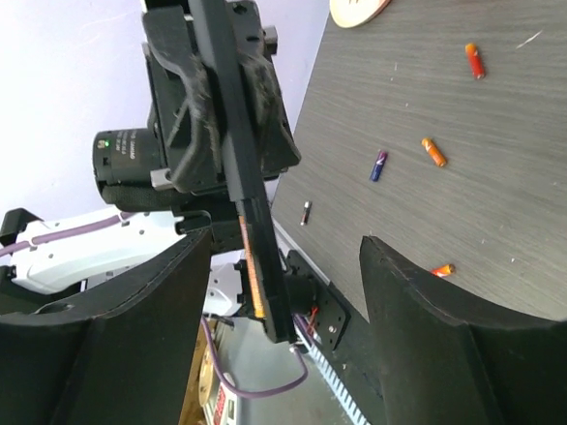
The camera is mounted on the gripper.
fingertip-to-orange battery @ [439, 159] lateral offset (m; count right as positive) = +0.171
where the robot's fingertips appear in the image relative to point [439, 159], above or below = below
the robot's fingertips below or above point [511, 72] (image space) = below
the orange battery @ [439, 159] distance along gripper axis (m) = 0.225
